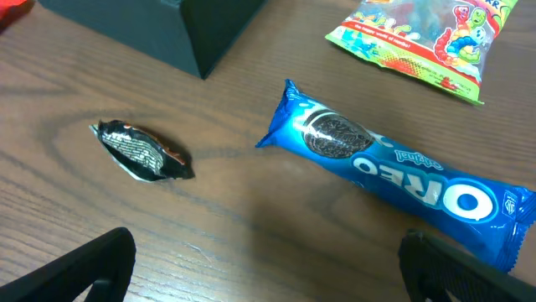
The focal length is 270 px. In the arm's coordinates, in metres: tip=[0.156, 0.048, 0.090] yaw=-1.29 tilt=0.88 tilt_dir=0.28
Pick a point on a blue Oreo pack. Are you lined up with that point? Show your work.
Blue Oreo pack: pixel (385, 164)
Spot straight below the gripper: (265, 265)
Offset right in the picture: about 0.076 m
Offset up in the picture: about 0.057 m
Picture right, in the arm's axes = (cos(yaw), sin(yaw)) = (cos(-1.29), sin(-1.29)) = (0.277, -0.961)
Picture up, in the arm's axes = (-sin(yaw), cos(yaw)) = (0.961, 0.277)
Move = offset right * picture right + offset up * picture up = 0.076 * (0.277, -0.961) + 0.057 * (0.961, 0.277) = (0.076, -0.057) m
Goal = tip + move = (0.156, 0.048) + (0.076, -0.057) = (0.232, -0.009) m
Distance to move = sqrt(0.076^2 + (-0.057)^2) = 0.095 m
Lined up (within 0.02 m)? 0.095 >= 0.02, so no
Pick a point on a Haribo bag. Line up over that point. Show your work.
Haribo bag: pixel (427, 38)
Spot straight below the gripper: (265, 265)
Offset right in the picture: about 0.142 m
Offset up in the picture: about 0.184 m
Picture right, in the arm's axes = (cos(yaw), sin(yaw)) = (cos(-1.29), sin(-1.29)) = (0.277, -0.961)
Picture up, in the arm's axes = (-sin(yaw), cos(yaw)) = (0.961, 0.277)
Move = offset right * picture right + offset up * picture up = 0.142 * (0.277, -0.961) + 0.184 * (0.961, 0.277) = (0.216, -0.085) m
Goal = tip + move = (0.156, 0.048) + (0.216, -0.085) = (0.372, -0.037) m
Distance to move = sqrt(0.216^2 + (-0.085)^2) = 0.232 m
Lined up before moving (within 0.02 m)? 0.232 >= 0.02, so no
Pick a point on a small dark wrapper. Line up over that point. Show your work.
Small dark wrapper: pixel (141, 151)
Spot straight below the gripper: (265, 265)
Offset right in the picture: about -0.090 m
Offset up in the picture: about 0.074 m
Picture right, in the arm's axes = (cos(yaw), sin(yaw)) = (cos(-1.29), sin(-1.29)) = (0.277, -0.961)
Picture up, in the arm's axes = (-sin(yaw), cos(yaw)) = (0.961, 0.277)
Move = offset right * picture right + offset up * picture up = -0.090 * (0.277, -0.961) + 0.074 * (0.961, 0.277) = (0.046, 0.107) m
Goal = tip + move = (0.156, 0.048) + (0.046, 0.107) = (0.202, 0.155) m
Distance to move = sqrt(0.046^2 + 0.107^2) = 0.116 m
Lined up before moving (within 0.02 m)? 0.116 >= 0.02, so no
